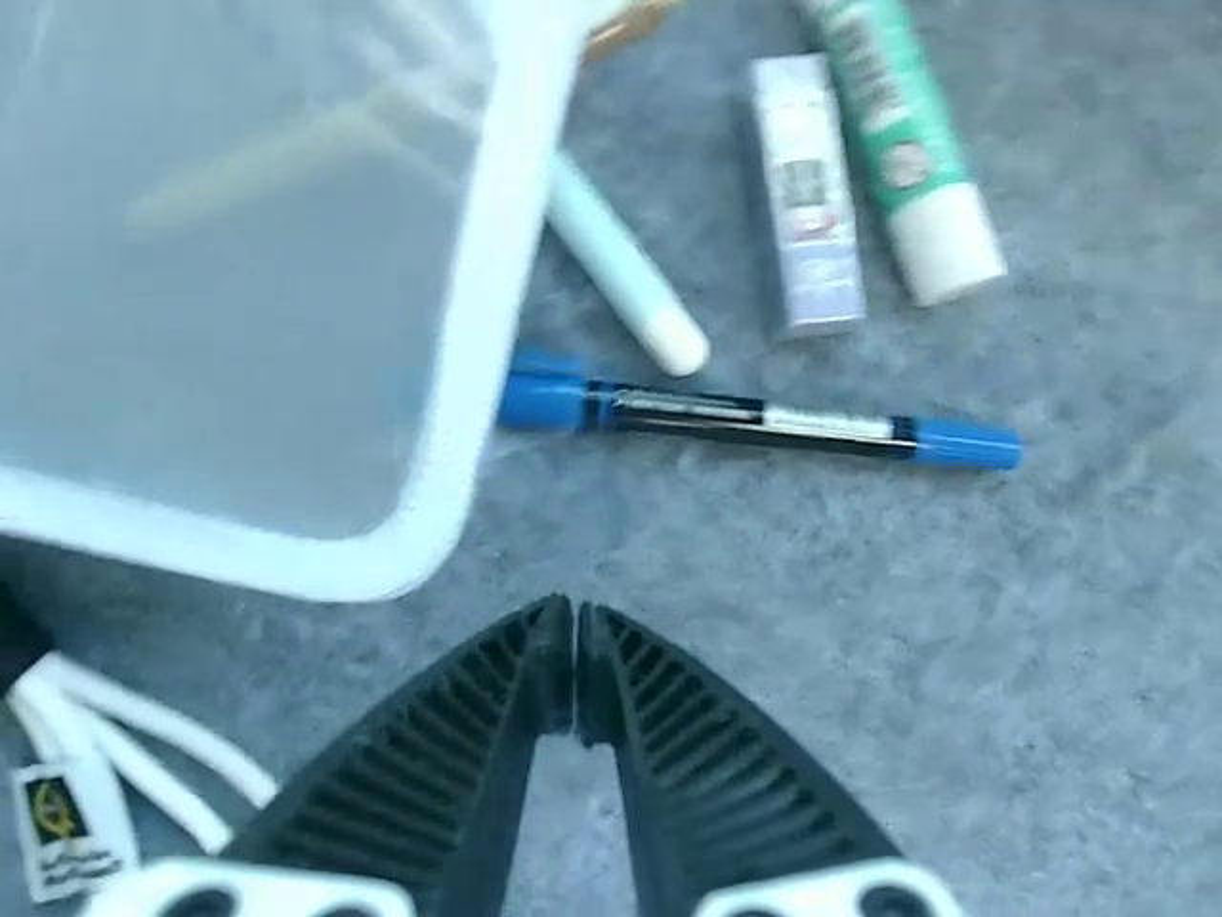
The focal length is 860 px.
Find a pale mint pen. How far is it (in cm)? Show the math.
Location: (621, 289)
Edges: (597, 285), (642, 250)
Apparent size = √((642 − 597)² + (285 − 250)²) = 57 px
Actual size ≈ 1.3 cm
Depth = focal length × actual size / apparent size = 860 × 1.3 / 57 = 19.6 cm
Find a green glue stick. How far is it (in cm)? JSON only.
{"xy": [886, 132], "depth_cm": 18.9}
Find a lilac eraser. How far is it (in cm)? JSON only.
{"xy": [804, 190], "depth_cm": 18.7}
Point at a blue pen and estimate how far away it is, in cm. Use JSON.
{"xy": [764, 415], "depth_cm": 19.2}
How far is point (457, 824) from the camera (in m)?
0.086
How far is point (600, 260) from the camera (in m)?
0.190
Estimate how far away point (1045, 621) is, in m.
0.202
